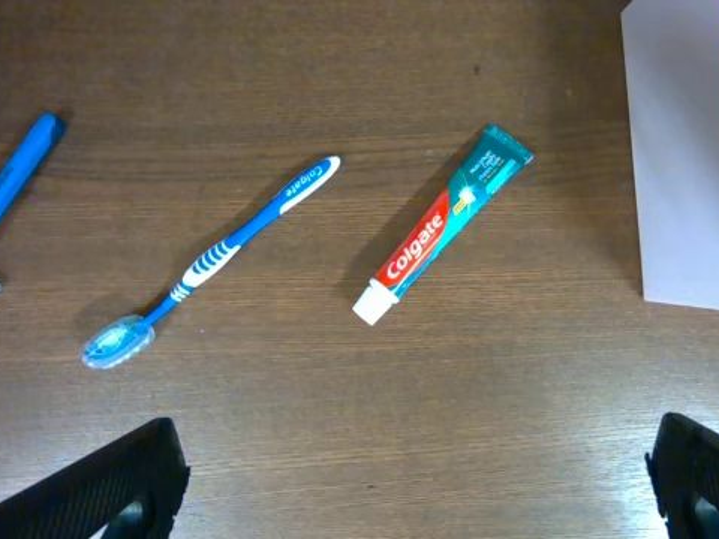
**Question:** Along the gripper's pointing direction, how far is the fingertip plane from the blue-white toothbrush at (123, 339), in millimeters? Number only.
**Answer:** 163

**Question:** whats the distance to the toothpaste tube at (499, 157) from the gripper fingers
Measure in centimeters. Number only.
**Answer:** 23.4

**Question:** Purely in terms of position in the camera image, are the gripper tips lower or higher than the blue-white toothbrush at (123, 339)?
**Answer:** lower

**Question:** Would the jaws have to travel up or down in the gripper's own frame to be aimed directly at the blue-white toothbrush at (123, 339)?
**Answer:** down

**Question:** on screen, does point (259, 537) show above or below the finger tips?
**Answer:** below

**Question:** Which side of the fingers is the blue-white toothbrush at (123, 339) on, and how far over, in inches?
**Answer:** 6.8 to the left

